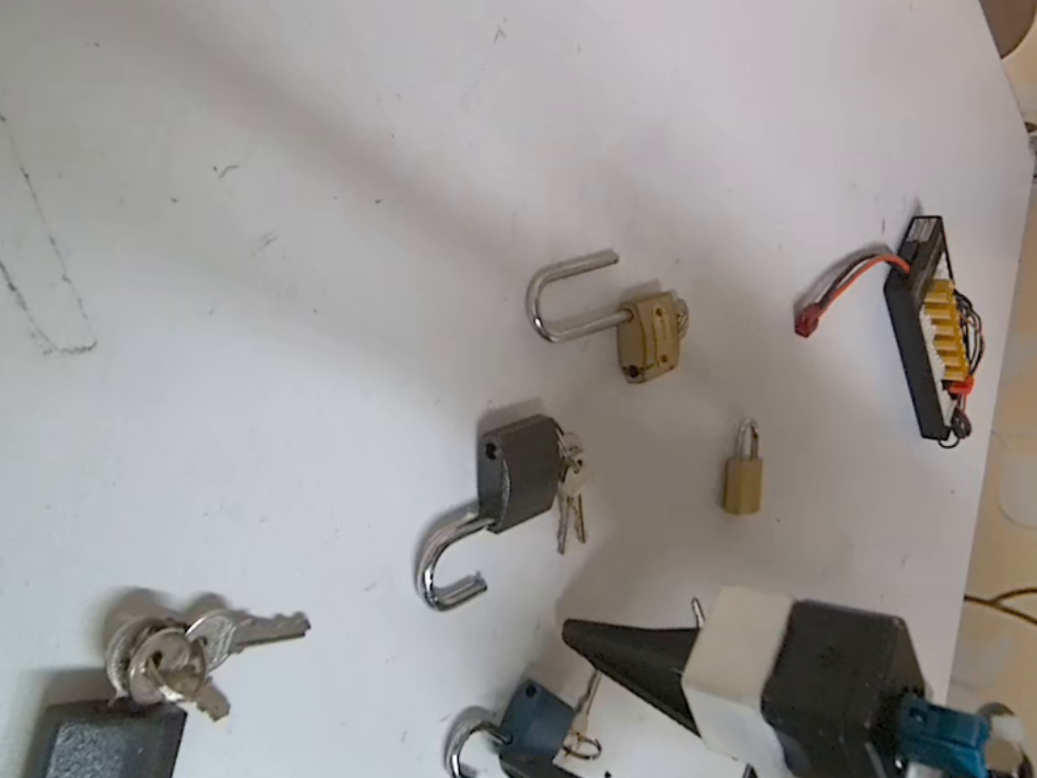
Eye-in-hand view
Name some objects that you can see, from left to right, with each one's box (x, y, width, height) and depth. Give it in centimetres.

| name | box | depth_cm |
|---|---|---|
| silver key | [139, 626, 90, 94] | 20.9 |
| silver key | [186, 609, 125, 63] | 22.2 |
| black padlock | [477, 413, 85, 120] | 28.6 |
| brass padlock | [616, 291, 72, 92] | 34.1 |
| brass padlock | [722, 419, 41, 98] | 41.5 |

